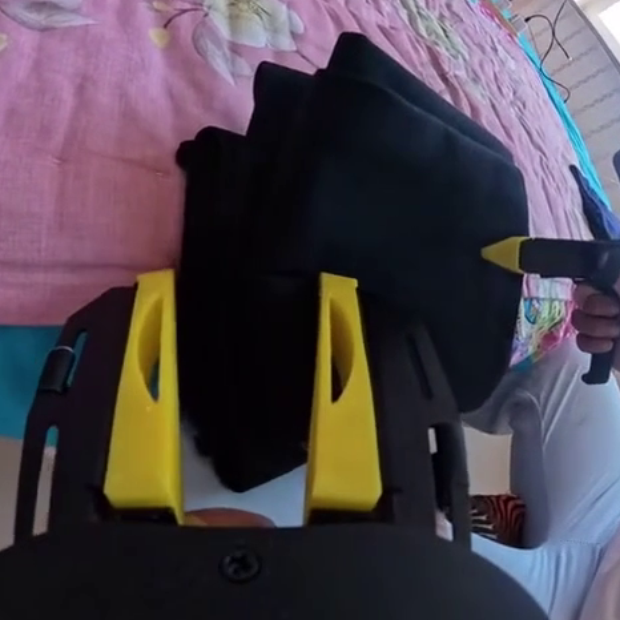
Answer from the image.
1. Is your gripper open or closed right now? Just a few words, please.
Open, with cloth between the jaws
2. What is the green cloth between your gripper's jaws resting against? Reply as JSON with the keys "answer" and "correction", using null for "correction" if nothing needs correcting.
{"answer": "a pink floral bed covering", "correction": "the cloth is black, not green"}
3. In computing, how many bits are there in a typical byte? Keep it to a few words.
Eight bits
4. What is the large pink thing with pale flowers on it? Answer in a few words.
A floral quilt or bedspread
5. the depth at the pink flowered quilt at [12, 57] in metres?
It's 0.146 metres away.
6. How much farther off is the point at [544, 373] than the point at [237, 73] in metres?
That's about 0.445 metres.
